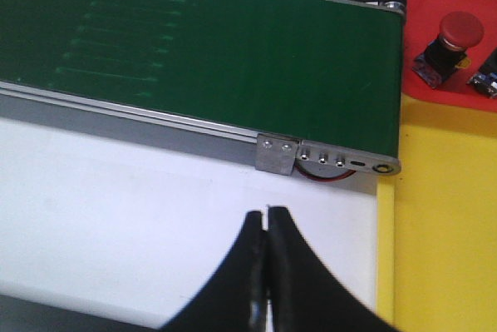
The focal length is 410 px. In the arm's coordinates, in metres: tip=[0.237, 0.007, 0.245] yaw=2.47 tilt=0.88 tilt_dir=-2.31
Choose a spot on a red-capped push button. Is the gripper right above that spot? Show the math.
Red-capped push button: pixel (460, 28)
Spot straight below the gripper: (253, 320)
Error right in the picture ≈ 0.181 m
Error up in the picture ≈ 0.224 m
Picture right, in the arm's axes = (cos(yaw), sin(yaw)) = (cos(2.47), sin(2.47)) = (-0.783, 0.622)
Picture up, in the arm's axes = (-sin(yaw), cos(yaw)) = (-0.622, -0.783)
Move = error right * picture right + error up * picture up = 0.181 * (-0.783, 0.622) + 0.224 * (-0.622, -0.783) = (-0.281, -0.063) m
Target = tip + move = (0.237, 0.007) + (-0.281, -0.063) = (-0.044, -0.056) m
Length of the move = sqrt((-0.281)^2 + (-0.063)^2) = 0.288 m
Lined up (within 0.02 m)? 0.288 >= 0.02, so no
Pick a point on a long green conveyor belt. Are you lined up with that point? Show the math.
Long green conveyor belt: pixel (213, 57)
Spot straight below the gripper: (253, 320)
Error right in the picture ≈ -0.036 m
Error up in the picture ≈ 0.196 m
Picture right, in the arm's axes = (cos(yaw), sin(yaw)) = (cos(2.47), sin(2.47)) = (-0.783, 0.622)
Picture up, in the arm's axes = (-sin(yaw), cos(yaw)) = (-0.622, -0.783)
Move = error right * picture right + error up * picture up = -0.036 * (-0.783, 0.622) + 0.196 * (-0.622, -0.783) = (-0.094, -0.176) m
Target = tip + move = (0.237, 0.007) + (-0.094, -0.176) = (0.143, -0.169) m
Length of the move = sqrt((-0.094)^2 + (-0.176)^2) = 0.200 m
Lined up (within 0.02 m)? 0.200 >= 0.02, so no
